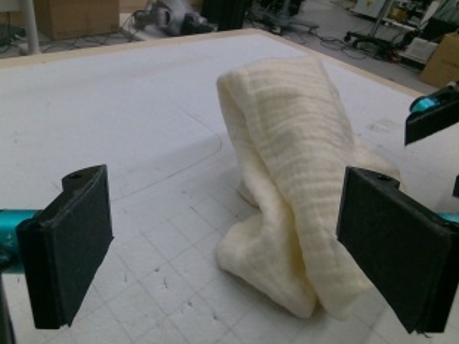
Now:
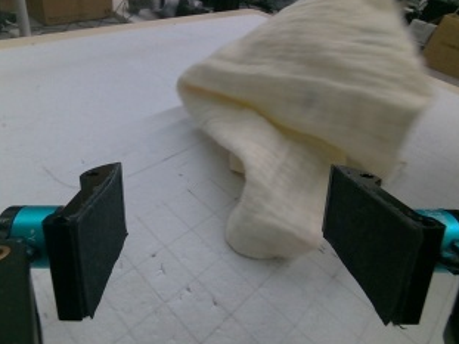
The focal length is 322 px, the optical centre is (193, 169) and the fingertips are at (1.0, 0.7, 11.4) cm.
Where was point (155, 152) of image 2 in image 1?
[160, 169]
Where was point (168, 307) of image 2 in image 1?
[170, 321]
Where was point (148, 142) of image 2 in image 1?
[153, 160]
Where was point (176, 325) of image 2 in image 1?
[177, 338]
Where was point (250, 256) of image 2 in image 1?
[249, 272]
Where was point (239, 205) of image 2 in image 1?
[242, 221]
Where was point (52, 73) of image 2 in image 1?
[62, 91]
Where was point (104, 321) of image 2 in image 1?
[108, 333]
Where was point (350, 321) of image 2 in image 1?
[347, 338]
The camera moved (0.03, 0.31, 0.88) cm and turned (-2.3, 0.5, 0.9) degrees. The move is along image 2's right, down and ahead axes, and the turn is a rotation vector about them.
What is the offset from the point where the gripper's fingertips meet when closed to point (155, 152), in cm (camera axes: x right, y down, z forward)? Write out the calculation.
Match in image 1: (160, 169)
Lens distortion: small
With the camera's turn undone = (160, 169) rotated by (2.3, -0.5, -0.9) degrees = (157, 157)
Disparity in y = 157 - 152 = 5 px, too small to triangulate
Depth by eye ~ 23.2 cm
Right of the camera = (x - centre x) * depth / focal length = (155 - 193) * 23.2 / 322 = -2.7 cm
Down from the camera = (y - centre y) * depth / focal length = (152 - 169) * 23.2 / 322 = -1.2 cm
From the fingertips = (right, down, depth) - fingertips = (-2.7, -1.2, 23.2) - (1.0, 0.7, 11.4) = (-3.7, -1.9, 11.8) cm
Would closing now pinch that exact spot? no
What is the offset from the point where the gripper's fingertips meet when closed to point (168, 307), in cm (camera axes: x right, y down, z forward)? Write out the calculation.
Match in image 1: (170, 321)
Lens distortion: small
With the camera's turn undone = (170, 321) rotated by (2.3, -0.5, -0.9) degrees = (170, 306)
Disparity in x = 170 - 168 = 2 px, too small to triangulate
Depth by eye ~ 14.7 cm
Right of the camera = (x - centre x) * depth / focal length = (168 - 193) * 14.7 / 322 = -1.1 cm
Down from the camera = (y - centre y) * depth / focal length = (307 - 169) * 14.7 / 322 = 6.3 cm
From the fingertips = (right, down, depth) - fingertips = (-1.1, 6.3, 14.7) - (1.0, 0.7, 11.4) = (-2.1, 5.6, 3.3) cm
Would closing now pinch that exact spot? no
